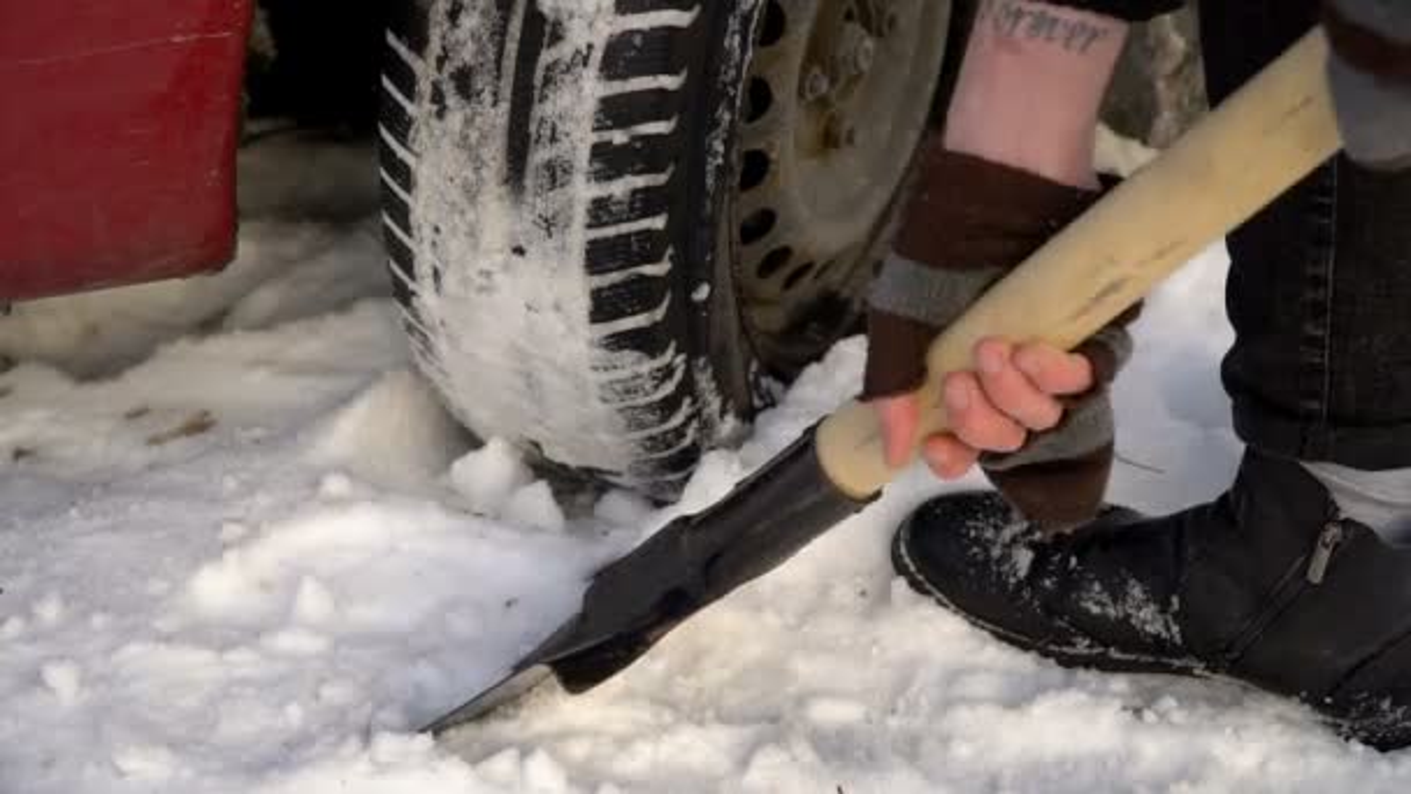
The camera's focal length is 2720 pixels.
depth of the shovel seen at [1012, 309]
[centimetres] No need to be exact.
Around 115 cm.
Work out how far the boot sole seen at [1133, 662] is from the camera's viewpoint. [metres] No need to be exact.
Around 1.44 m.
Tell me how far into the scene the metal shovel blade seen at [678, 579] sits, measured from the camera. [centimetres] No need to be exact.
Around 136 cm.
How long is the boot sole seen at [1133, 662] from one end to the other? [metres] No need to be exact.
Around 0.29 m.
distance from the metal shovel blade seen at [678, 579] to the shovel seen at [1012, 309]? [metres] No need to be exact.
Around 0.29 m.
